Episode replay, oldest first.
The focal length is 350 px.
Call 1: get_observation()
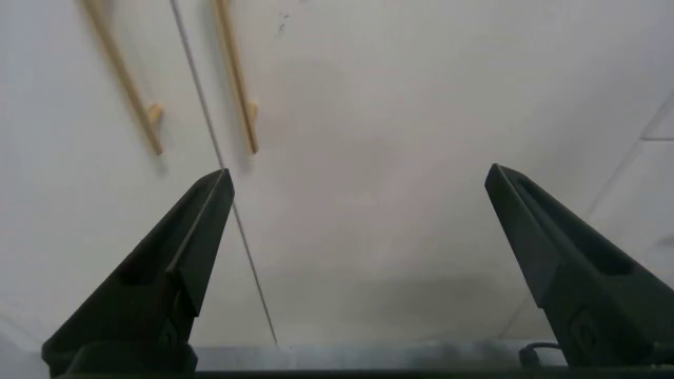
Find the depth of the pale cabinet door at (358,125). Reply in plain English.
Estimated at 11.9 inches.
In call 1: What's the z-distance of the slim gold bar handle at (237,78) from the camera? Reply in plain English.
Close to 9.9 inches.
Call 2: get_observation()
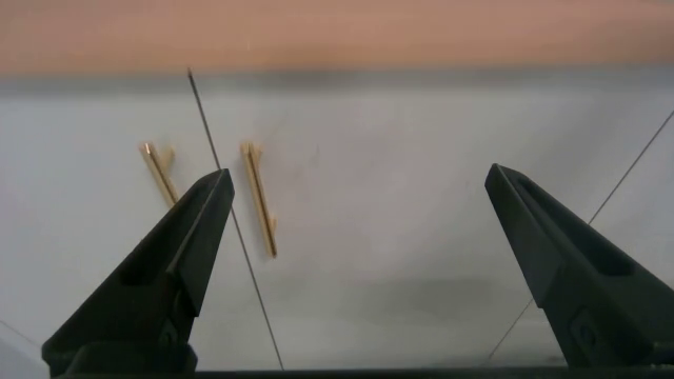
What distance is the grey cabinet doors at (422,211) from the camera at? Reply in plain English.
It's about 14.3 inches away.
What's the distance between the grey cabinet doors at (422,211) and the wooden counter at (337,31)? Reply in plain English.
Best guess: 8.2 inches.
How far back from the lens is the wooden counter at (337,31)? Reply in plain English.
Somewhere near 8.8 inches.
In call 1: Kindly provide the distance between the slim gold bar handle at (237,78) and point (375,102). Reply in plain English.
Looks like 4.4 inches.
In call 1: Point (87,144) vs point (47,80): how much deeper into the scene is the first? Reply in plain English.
Estimated 1.8 inches.
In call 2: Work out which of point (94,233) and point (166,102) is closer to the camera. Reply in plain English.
Point (166,102) sits closer.
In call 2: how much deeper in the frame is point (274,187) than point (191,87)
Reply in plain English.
It's 3.0 inches deeper.
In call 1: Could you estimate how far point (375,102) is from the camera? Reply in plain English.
Around 11.3 inches.
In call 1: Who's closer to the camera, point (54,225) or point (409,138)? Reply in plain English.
Point (409,138) is in front.
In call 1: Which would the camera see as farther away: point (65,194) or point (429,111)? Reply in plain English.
I think point (65,194).
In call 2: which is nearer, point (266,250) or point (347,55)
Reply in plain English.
point (347,55)
